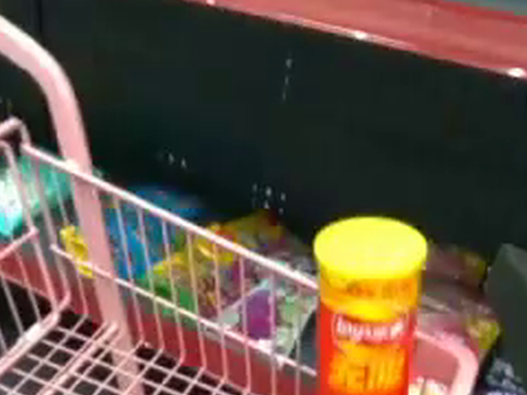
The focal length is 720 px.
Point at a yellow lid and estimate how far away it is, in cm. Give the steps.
Location: (369, 246)
Endpoints: (315, 249), (427, 249)
Size in pixels = 427 − 315 = 112 px
Physical size ≈ 6.8 cm
Depth = focal length × physical size ÷ size in pixels = 720 × 6.8 ÷ 112 = 43.7 cm
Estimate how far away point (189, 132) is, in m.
1.016
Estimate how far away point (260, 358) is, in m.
0.771
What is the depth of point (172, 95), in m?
1.000
